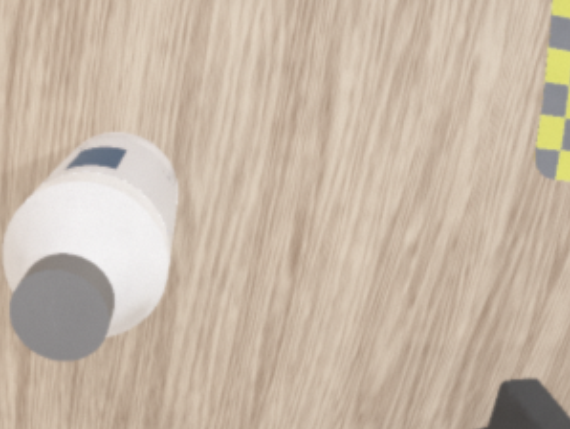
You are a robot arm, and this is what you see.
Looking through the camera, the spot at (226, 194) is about 30.3 centimeters away.
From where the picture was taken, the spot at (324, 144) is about 30.1 centimeters away.
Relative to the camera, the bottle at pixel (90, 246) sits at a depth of 18.3 centimeters.
